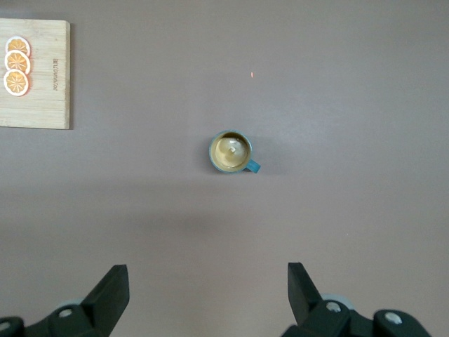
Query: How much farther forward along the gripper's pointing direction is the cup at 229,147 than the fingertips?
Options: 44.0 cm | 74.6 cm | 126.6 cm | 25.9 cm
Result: 44.0 cm
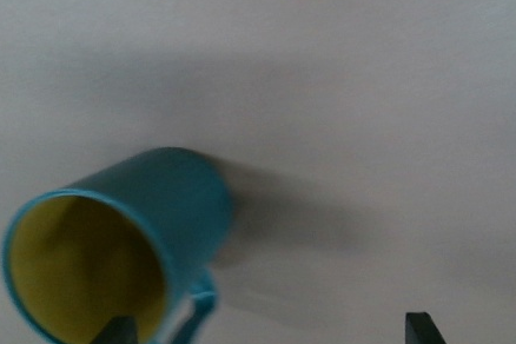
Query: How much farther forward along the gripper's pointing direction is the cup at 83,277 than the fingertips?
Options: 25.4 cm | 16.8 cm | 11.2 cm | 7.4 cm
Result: 7.4 cm
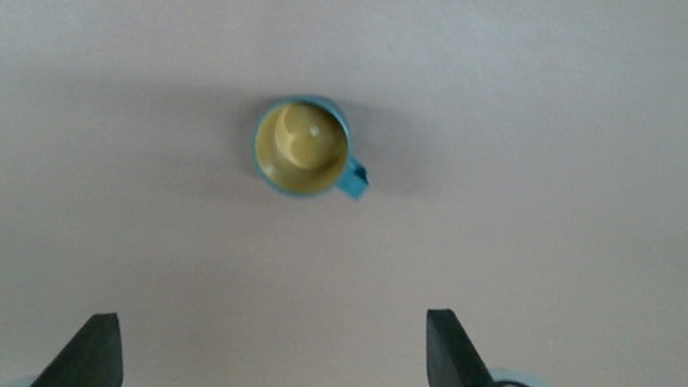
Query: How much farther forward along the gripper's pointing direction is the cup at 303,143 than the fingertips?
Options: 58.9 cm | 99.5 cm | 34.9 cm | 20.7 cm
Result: 34.9 cm
